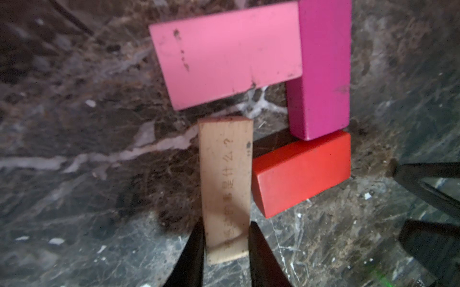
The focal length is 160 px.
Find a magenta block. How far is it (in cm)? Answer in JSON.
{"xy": [323, 67], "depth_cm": 7.7}
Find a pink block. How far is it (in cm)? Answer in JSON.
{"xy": [224, 54], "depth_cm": 6.4}
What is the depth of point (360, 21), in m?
0.093
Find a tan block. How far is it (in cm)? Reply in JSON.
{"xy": [226, 168], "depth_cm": 7.6}
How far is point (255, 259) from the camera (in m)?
0.073
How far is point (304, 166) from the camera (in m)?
0.089
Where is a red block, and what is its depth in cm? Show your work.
Location: (301, 173)
Edge pixels: (290, 143), (315, 194)
Apparent span = √((315 - 290)² + (194 - 143)²) = 57 px
Real span ≈ 3.3 cm
Depth = focal length × real span / apparent span = 160 × 3.3 / 57 = 9.3 cm
